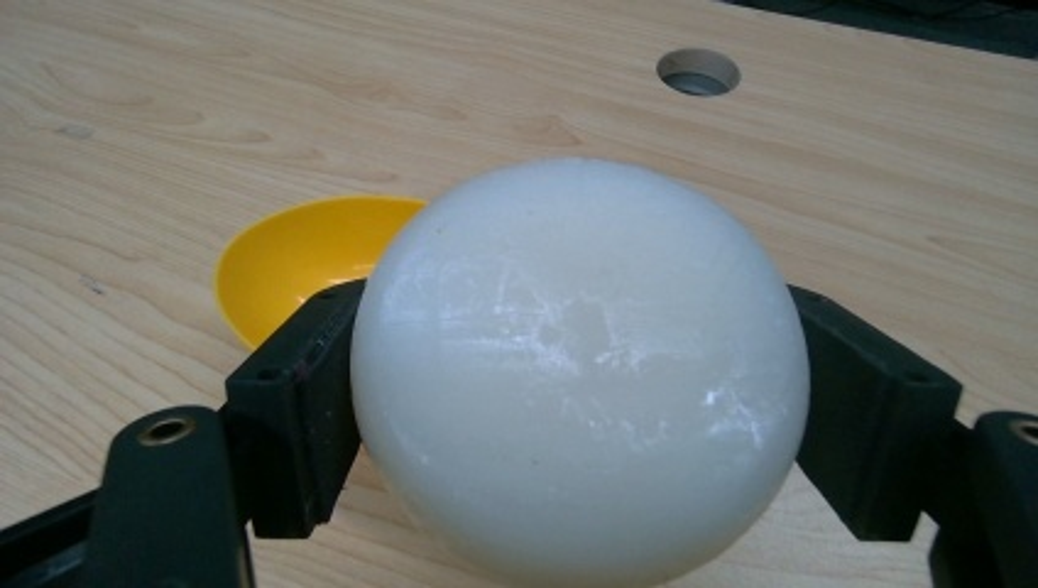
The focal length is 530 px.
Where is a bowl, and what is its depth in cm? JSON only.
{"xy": [304, 260], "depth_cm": 19.8}
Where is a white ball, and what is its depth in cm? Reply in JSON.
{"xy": [581, 373], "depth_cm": 6.7}
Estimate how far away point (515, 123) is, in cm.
29.8
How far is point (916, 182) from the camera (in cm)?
26.6
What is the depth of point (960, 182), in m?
0.27
